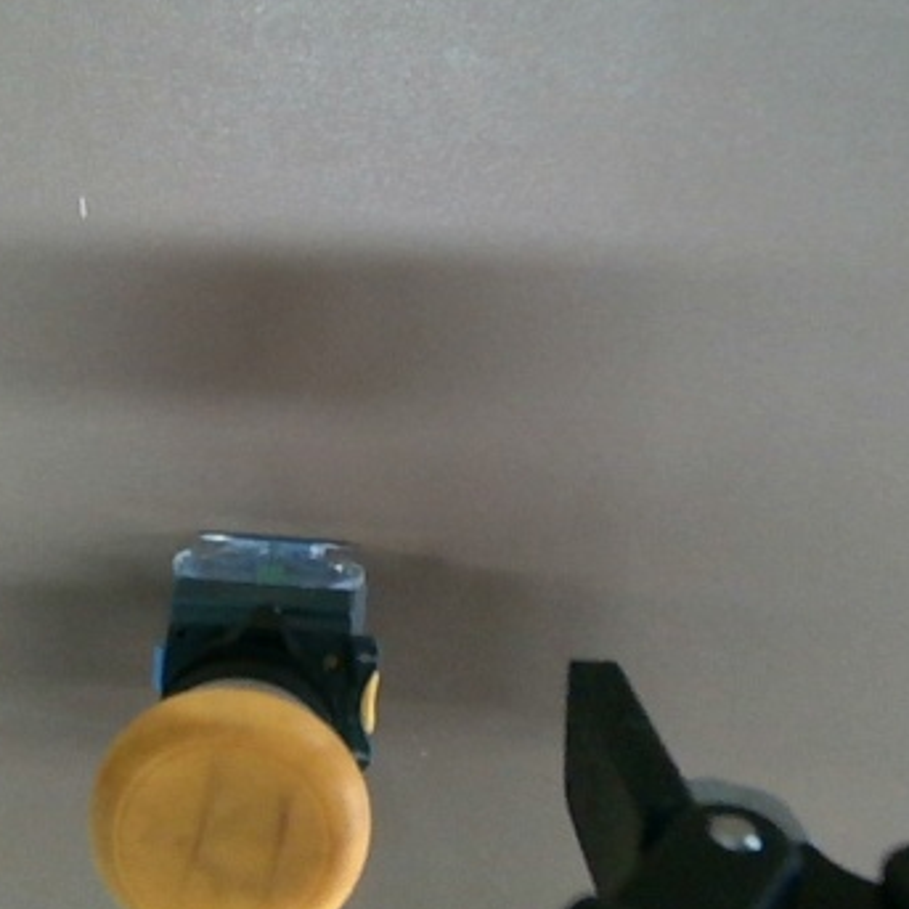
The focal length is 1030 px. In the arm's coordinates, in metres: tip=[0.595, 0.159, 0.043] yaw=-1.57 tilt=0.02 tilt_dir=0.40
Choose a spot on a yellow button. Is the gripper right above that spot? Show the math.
Yellow button: pixel (234, 817)
Spot straight below the gripper: (281, 687)
Gap right in the picture ≈ -0.004 m
Gap up in the picture ≈ -0.003 m
Picture right, in the arm's axes = (cos(yaw), sin(yaw)) = (cos(-1.57), sin(-1.57)) = (0.001, -1.000)
Picture up, in the arm's axes = (-sin(yaw), cos(yaw)) = (1.000, 0.001)
Move = gap right · picture right + gap up · picture up = -0.004 · (0.001, -1.000) + (-0.003) · (1.000, 0.001) = (-0.003, 0.004) m
Goal = tip + move = (0.595, 0.159) + (-0.003, 0.004) = (0.592, 0.163) m
Length of the move = √((-0.003)² + 0.004²) = 0.005 m
Lined up (within 0.02 m)? 0.005 < 0.02, so yes
